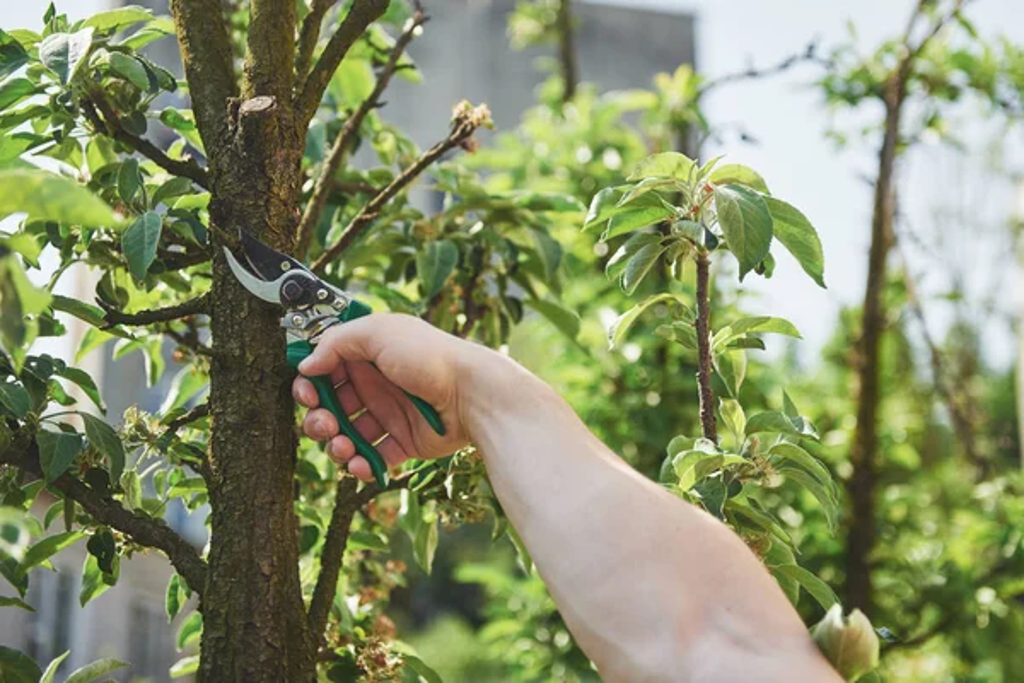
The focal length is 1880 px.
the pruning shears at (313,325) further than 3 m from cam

nope

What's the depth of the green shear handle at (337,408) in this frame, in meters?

1.328 m

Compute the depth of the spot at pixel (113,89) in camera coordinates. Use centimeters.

138.9 cm

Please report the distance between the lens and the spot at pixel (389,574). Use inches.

68.7 in

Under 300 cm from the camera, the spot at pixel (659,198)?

yep

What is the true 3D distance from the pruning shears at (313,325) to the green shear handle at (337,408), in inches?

2.5 in

